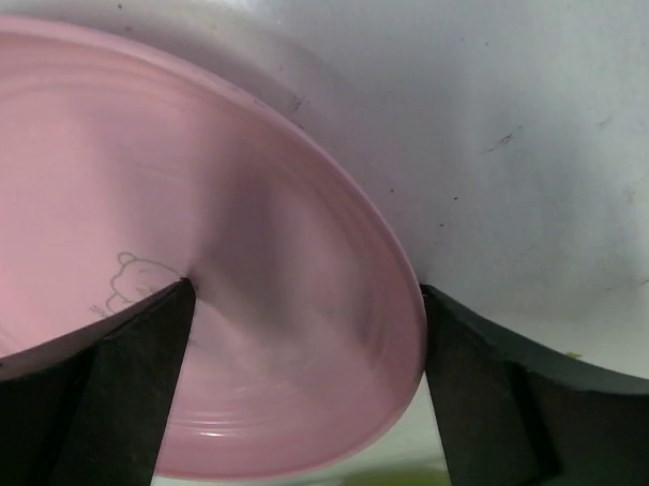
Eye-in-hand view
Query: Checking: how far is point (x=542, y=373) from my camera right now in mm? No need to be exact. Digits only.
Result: 72
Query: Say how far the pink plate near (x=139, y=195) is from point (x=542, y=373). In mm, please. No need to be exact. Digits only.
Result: 116
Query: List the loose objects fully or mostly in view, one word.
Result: Plate
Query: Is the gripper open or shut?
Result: Open
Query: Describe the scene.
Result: A shiny pink plate with a faint cartoon-like line drawing lies on a pale, scuffed surface, partly out of frame. Two dark gripper fingers reach in from the lower left and lower right, one over the plate and the other by its rim. A bit of something yellow-green shows at the bottom edge.
